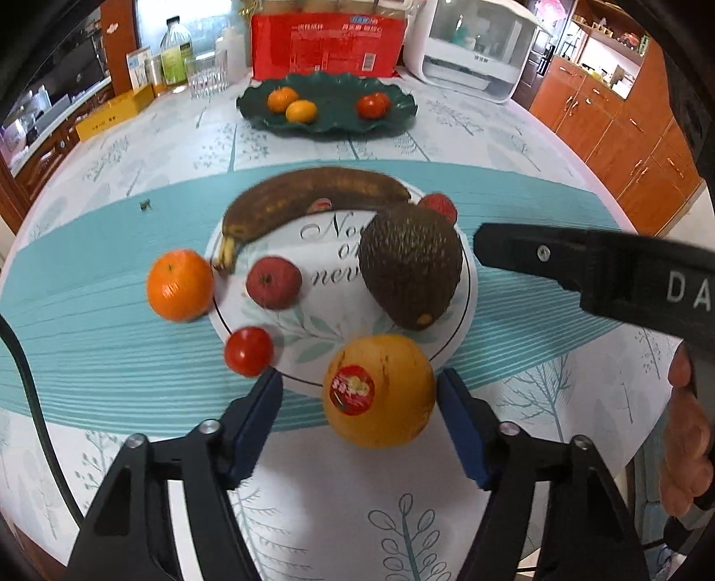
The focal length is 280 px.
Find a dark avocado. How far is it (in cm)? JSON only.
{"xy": [409, 266], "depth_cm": 13.4}
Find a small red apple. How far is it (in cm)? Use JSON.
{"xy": [274, 283], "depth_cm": 14.6}
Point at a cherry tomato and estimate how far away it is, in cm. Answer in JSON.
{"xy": [248, 351], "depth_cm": 13.0}
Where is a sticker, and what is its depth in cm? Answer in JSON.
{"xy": [352, 390], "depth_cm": 10.2}
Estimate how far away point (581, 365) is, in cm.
17.0
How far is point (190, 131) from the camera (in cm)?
26.7
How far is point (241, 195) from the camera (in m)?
0.171
